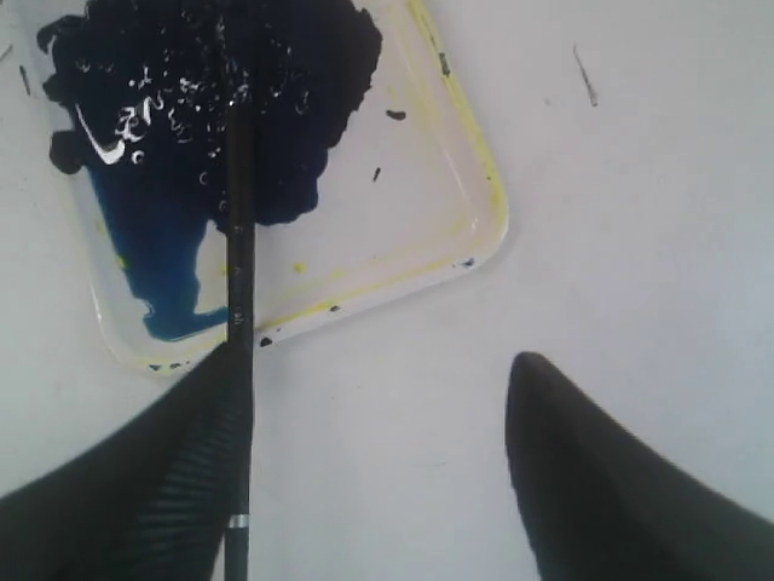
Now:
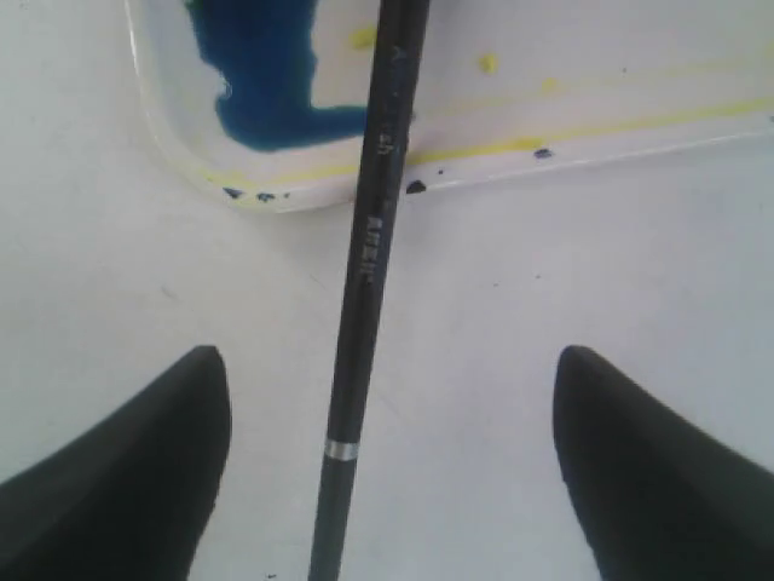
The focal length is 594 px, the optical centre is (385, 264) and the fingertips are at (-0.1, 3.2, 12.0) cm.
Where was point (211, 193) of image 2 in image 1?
[140, 369]
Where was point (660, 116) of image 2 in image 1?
[399, 276]
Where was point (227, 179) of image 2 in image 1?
[151, 360]
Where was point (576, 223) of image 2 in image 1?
[367, 346]
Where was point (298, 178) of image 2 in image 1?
[194, 351]
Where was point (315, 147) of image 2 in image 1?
[203, 331]
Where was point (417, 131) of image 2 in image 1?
[261, 311]
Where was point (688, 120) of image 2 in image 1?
[416, 275]
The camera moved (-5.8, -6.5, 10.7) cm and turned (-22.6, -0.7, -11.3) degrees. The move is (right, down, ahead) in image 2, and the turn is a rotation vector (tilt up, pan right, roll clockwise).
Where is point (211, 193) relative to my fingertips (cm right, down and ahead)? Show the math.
Match in image 1: (140, 369)
Lens distortion: small
Without the rotation = (140, 369) rotated by (22.6, 0.7, 11.3) degrees = (150, 82)
Parallax in y = 82 − 193 = -111 px
Pixels from centre = 82 − 264 = -182 px
Depth = (focal length × move down − pixels from centre × move ahead) / parallax = (594 × (-6.5) − (-182) × 10.7) / (-111) = (-3861 − (-1947.4)) / (-111) = -1913.6 / (-111) = 17.2 cm
Right of the camera = (x − centre x) × depth / focal length = (211 − 385) × 17.2 / 594 = -5.0 cm
Down from the camera = (y − centre y) × depth / focal length = (193 − 264) × 17.2 / 594 = -2.1 cm
From the fingertips = (right, down, depth) − fingertips = (-5.0, -2.1, 17.2) − (-0.1, 3.2, 12.0) = (-4.9, -5.3, 5.2) cm
Would the fingertips close on that exact spot? no
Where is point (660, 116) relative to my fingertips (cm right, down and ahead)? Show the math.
Match in image 1: (399, 276)
Lens distortion: small
Without the rotation = (399, 276) rotated by (22.6, 0.7, 11.3) degrees = (429, 36)
Parallax in x = 429 − 660 = -231 px
Pixels from centre = 429 − 385 = 44 px
Depth = (focal length × move right − pixels from centre × move ahead) / parallax = (594 × (-5.8) − 44 × 10.7) / (-231) = (-3445.2 − 470.8) / (-231) = -3916 / (-231) = 17.0 cm
Right of the camera = (x − centre x) × depth / focal length = (660 − 385) × 17.0 / 594 = 7.9 cm
Down from the camera = (y − centre y) × depth / focal length = (116 − 264) × 17.0 / 594 = -4.2 cm
From the fingertips = (right, down, depth) − fingertips = (7.9, -4.2, 17.0) − (-0.1, 3.2, 12.0) = (8.0, -7.4, 5.0) cm
Would the fingertips close on that exact spot? no
